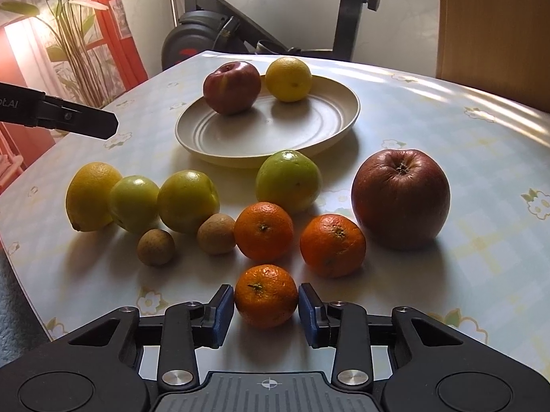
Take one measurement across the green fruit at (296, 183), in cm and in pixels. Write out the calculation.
Physical size: about 4.4 cm
Edges: (259, 169), (319, 192)
Apparent size = sqrt((319 - 259)^2 + (192 - 169)^2) = 64 px
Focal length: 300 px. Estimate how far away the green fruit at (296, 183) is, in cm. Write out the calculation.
Depth = focal length * physical size / apparent size = 300 * 4.4 / 64 = 20.6 cm
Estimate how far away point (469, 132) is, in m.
0.27
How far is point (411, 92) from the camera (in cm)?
34.8
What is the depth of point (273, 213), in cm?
18.4
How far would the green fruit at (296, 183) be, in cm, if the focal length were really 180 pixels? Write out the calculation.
Depth = focal length * physical size / apparent size = 180 * 4.4 / 64 = 12.4 cm
